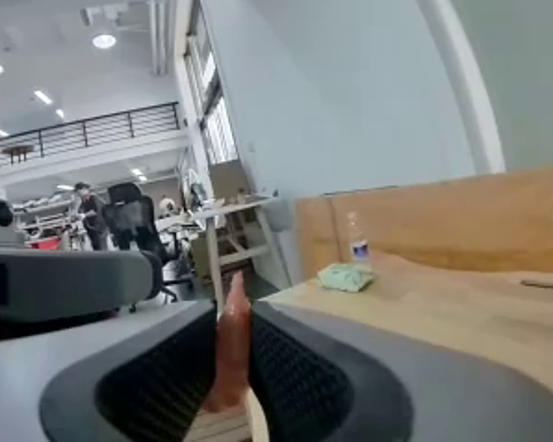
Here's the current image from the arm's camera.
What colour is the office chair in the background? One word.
Black
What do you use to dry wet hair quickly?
A hair dryer
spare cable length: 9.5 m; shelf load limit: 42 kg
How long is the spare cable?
The spare cable is 9.5 m long.
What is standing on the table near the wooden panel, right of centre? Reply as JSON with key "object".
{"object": "plastic bottle"}
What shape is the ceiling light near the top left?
Round
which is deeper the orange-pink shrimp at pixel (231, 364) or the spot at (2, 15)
the spot at (2, 15)
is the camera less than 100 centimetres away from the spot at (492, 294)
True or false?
true
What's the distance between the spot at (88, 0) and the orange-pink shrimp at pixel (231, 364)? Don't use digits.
two hundred forty centimetres
